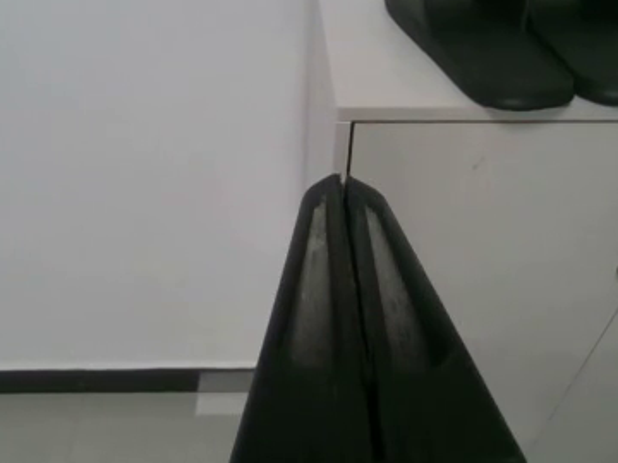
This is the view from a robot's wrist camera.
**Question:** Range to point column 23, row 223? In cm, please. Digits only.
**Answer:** 67.2

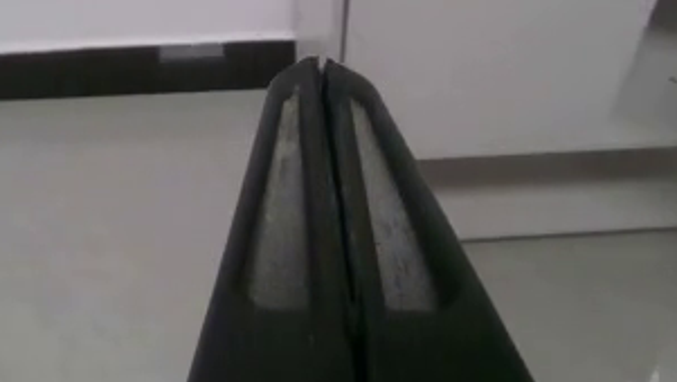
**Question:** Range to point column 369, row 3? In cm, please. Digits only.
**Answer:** 49.3

